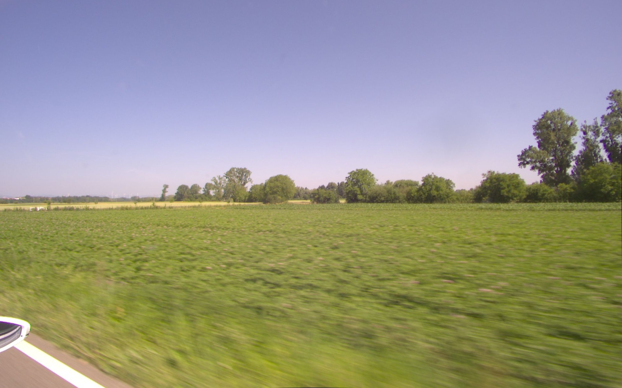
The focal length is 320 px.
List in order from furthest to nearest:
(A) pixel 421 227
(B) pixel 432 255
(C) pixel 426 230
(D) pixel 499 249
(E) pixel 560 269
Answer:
(A) pixel 421 227 → (C) pixel 426 230 → (D) pixel 499 249 → (B) pixel 432 255 → (E) pixel 560 269

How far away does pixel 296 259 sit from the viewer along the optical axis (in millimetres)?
9808

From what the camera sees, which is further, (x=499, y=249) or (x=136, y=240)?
(x=136, y=240)

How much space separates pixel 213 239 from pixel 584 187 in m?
84.9

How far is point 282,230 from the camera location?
19.9m

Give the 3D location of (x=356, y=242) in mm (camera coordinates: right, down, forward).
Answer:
(2092, 1890, 14788)

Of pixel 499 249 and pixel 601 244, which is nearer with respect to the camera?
pixel 499 249

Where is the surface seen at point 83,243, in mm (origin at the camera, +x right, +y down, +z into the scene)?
(-8946, 1638, 12455)

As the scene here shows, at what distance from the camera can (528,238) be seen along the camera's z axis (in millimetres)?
16186

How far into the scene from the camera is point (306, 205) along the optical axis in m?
79.7

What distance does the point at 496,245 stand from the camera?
1302cm

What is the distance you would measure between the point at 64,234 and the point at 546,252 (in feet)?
69.5

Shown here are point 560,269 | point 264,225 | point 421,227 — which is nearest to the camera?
point 560,269

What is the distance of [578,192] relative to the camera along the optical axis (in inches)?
2781

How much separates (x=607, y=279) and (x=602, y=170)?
82.0 metres

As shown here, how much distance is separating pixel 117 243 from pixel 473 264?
12.6 metres

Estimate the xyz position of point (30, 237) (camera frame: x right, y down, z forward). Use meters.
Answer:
(-12.44, 1.59, 14.09)

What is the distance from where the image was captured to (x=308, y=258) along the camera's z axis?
946cm

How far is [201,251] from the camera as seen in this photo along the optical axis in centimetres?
1029

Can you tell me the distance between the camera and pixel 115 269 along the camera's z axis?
715 centimetres

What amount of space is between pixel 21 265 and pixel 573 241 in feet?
66.5

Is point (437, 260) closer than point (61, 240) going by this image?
Yes

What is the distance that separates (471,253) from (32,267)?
11332 mm
